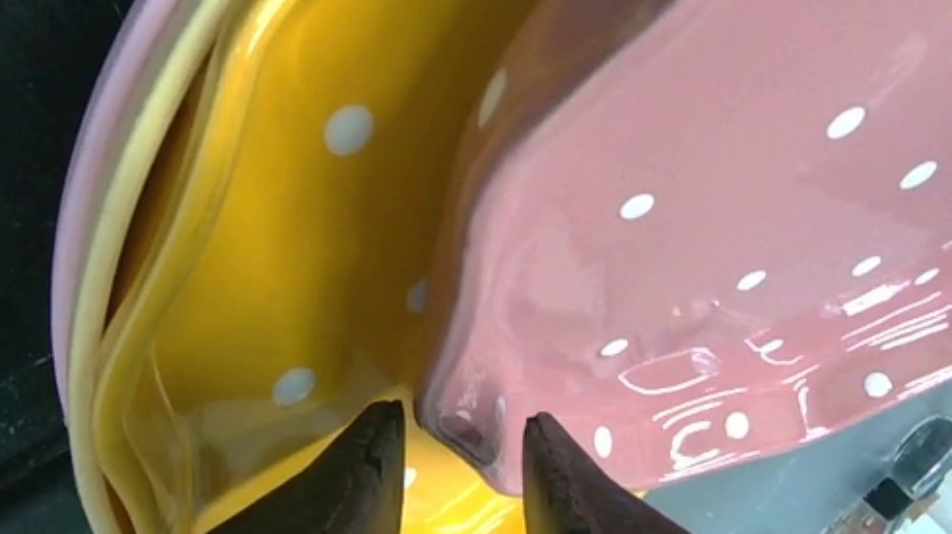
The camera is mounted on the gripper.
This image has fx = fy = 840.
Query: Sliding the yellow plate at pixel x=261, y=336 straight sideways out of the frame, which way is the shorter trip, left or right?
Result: left
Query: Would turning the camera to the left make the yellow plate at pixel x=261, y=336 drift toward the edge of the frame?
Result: no
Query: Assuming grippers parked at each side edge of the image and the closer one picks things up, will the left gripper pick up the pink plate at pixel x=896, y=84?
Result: no
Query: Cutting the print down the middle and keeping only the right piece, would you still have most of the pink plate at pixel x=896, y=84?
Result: yes
